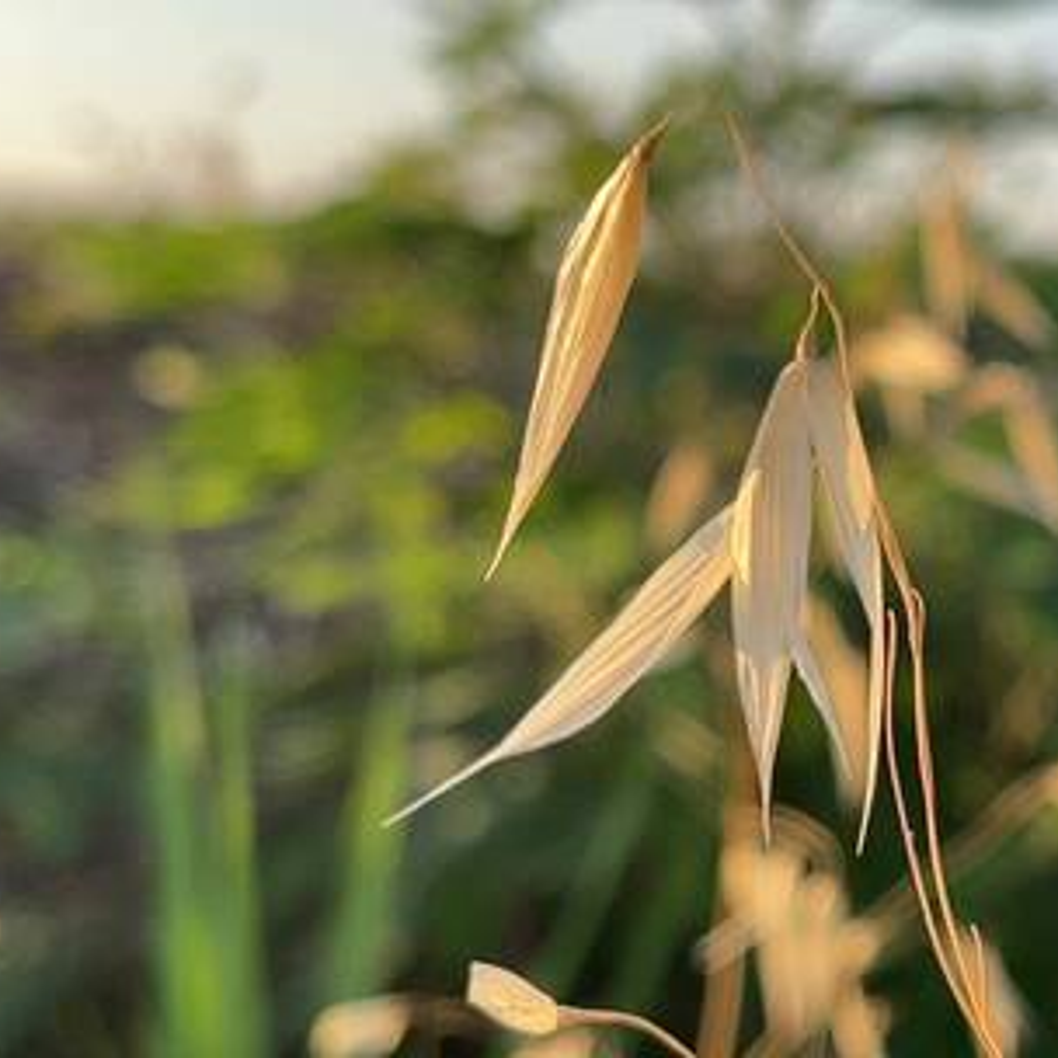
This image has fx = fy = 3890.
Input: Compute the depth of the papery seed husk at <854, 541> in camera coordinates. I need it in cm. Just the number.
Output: 18.3
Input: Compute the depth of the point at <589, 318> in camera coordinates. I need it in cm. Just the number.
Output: 18.8
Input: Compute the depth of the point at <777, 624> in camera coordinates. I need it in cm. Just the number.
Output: 18.6
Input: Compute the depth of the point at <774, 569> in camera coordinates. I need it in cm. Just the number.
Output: 18.9
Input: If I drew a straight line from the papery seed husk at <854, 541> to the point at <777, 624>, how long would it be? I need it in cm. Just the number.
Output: 0.7
